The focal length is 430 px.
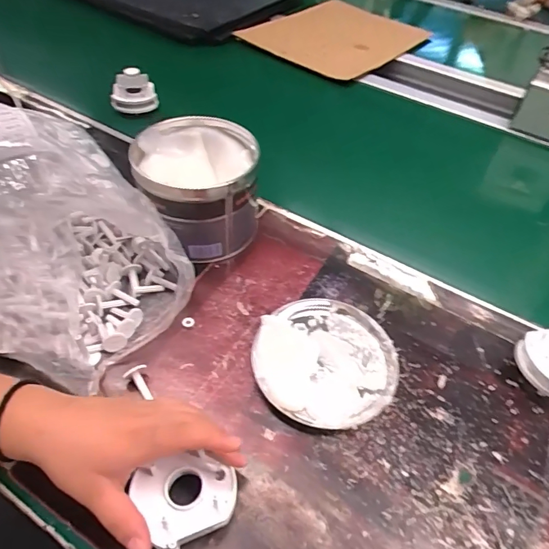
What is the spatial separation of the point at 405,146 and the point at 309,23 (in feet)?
1.190

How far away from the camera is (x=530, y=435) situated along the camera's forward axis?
0.369 m

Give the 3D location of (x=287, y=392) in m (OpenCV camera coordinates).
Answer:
(0.011, 0.101, 0.371)

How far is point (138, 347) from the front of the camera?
396 mm

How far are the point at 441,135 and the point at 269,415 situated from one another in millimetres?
692

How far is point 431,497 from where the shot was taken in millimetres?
330

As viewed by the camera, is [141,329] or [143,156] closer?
[141,329]

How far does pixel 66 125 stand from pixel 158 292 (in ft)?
0.702

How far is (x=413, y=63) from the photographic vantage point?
89.3cm

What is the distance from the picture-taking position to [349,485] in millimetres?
333

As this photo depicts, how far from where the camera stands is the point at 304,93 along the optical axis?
896mm

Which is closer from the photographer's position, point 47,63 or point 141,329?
point 141,329

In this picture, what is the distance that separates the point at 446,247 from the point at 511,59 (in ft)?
3.420

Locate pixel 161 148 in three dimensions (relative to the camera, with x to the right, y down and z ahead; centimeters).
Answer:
(-12.4, -13.8, 47.4)

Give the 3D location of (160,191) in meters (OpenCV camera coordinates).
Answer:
(-0.108, -0.079, 0.409)

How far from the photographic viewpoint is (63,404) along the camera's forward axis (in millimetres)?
311

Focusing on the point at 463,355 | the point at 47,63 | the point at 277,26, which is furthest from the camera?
the point at 47,63

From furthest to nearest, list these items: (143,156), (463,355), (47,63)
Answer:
(47,63) > (143,156) > (463,355)

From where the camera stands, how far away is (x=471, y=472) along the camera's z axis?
1.130 ft

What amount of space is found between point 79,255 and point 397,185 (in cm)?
76.3

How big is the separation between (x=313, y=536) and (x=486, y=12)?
52.63 inches

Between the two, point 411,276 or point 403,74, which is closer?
point 411,276

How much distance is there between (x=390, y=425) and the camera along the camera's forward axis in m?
0.366
